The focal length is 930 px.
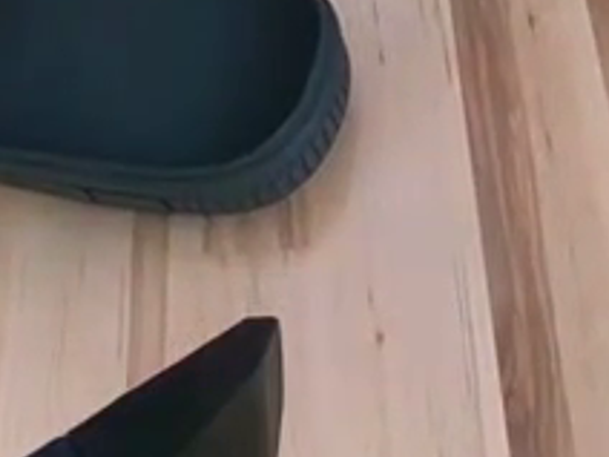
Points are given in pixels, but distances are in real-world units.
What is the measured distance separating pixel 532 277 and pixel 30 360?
13.8cm

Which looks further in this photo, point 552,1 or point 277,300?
point 552,1

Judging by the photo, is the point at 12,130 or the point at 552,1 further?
the point at 552,1

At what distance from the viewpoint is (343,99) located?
266 mm

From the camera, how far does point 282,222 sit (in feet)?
0.88

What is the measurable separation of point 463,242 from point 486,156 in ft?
0.10

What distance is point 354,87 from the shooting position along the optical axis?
28.8 centimetres

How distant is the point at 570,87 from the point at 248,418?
0.22 meters

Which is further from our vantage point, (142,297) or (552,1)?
(552,1)

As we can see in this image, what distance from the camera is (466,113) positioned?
0.28 m

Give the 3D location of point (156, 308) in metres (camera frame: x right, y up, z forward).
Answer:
(-0.039, -0.022, 0.263)

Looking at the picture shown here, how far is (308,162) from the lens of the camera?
0.26 m

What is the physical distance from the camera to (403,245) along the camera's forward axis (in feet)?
0.86

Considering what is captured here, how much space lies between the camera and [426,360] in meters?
0.25

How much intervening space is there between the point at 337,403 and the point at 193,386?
16.2 centimetres

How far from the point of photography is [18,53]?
276 millimetres

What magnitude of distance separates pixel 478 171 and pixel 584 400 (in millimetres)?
74

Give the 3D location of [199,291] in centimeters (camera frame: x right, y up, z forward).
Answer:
(-2.8, -1.7, 26.4)

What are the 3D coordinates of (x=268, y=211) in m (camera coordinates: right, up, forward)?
(-0.009, 0.005, 0.272)

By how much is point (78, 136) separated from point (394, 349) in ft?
0.34

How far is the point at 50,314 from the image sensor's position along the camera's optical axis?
0.873 ft
